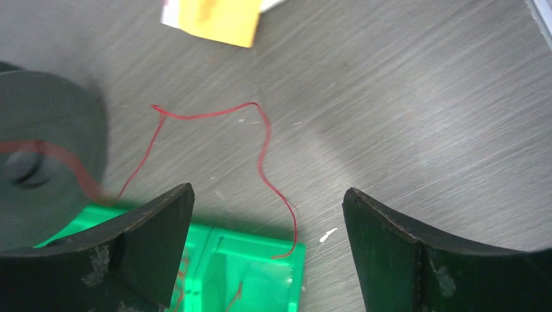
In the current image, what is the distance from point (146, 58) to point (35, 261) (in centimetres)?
35.3

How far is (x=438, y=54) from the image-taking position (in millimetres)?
284

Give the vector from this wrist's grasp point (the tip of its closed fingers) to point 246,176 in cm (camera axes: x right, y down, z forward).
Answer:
(-3.0, 0.4, 21.2)

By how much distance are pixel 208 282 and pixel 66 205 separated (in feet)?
0.67

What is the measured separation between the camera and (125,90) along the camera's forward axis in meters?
0.37

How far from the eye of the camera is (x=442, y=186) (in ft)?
1.03

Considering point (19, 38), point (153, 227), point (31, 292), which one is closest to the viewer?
point (31, 292)

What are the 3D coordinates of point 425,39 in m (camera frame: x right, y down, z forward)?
(0.155, -0.122, 0.283)

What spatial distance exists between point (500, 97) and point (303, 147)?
207mm

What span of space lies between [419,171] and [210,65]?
27.1cm

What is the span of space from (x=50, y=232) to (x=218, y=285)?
216 mm

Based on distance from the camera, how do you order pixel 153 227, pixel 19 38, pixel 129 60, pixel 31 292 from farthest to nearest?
1. pixel 19 38
2. pixel 129 60
3. pixel 153 227
4. pixel 31 292

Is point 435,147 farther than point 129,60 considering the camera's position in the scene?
No

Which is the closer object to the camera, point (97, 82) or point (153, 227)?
point (153, 227)

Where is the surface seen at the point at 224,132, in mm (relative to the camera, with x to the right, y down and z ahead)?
(-60, -34, 353)

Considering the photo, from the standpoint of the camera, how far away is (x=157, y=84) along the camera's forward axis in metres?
0.36

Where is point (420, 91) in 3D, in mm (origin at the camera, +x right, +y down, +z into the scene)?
(157, -72, 295)

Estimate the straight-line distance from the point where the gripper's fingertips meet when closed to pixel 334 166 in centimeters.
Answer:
20.0

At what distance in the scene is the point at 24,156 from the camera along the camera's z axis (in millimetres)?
286

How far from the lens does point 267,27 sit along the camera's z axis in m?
0.31

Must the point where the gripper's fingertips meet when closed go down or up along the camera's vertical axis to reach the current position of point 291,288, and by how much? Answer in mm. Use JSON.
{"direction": "down", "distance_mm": 126}

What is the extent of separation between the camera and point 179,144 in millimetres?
371

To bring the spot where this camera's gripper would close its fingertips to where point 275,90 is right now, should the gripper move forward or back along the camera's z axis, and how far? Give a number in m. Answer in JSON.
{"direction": "forward", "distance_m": 0.178}

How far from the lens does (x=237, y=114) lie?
0.34 meters

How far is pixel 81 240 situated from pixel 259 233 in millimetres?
311

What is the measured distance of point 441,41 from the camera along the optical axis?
280mm

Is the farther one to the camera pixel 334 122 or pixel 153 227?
pixel 334 122
